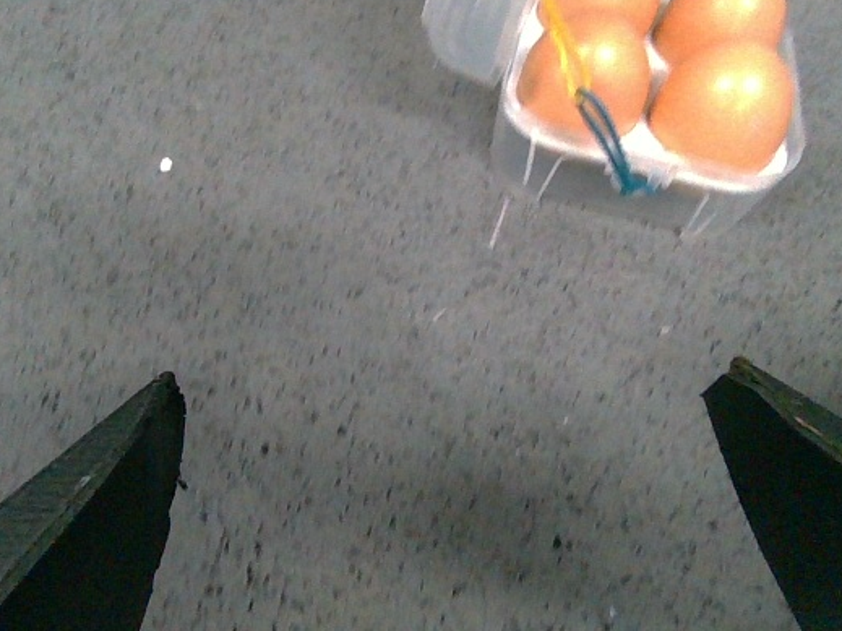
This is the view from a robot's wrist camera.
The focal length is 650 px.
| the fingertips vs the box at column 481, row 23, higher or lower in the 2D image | lower |
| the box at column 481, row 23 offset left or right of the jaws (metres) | 0.021 right |
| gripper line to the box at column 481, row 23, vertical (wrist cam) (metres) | 0.031 up |
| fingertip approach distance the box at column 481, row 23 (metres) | 0.129 |
